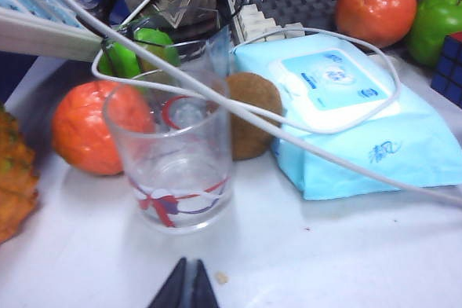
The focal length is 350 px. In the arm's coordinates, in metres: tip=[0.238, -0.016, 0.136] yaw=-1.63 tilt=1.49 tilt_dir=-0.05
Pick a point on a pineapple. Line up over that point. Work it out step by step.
Pineapple: pixel (3, 178)
Going straight down, the gripper lands: below the image
Error right in the image ~ -0.145 m
Error up in the image ~ 0.113 m
Image right, in the arm's axes = (cos(yaw), sin(yaw)) = (cos(-1.63), sin(-1.63)) = (-0.059, -0.998)
Image up, in the arm's axes = (-sin(yaw), cos(yaw)) = (0.998, -0.059)
Move = error right * image right + error up * image up = -0.145 * (-0.059, -0.998) + 0.113 * (0.998, -0.059) = (0.121, 0.138) m
Goal = tip + move = (0.238, -0.016) + (0.121, 0.138) = (0.359, 0.122) m
Length of the move = sqrt(0.121**2 + 0.138**2) = 0.184 m
Lined up to begin with (within 0.02 m)? 0.184 >= 0.02, so no
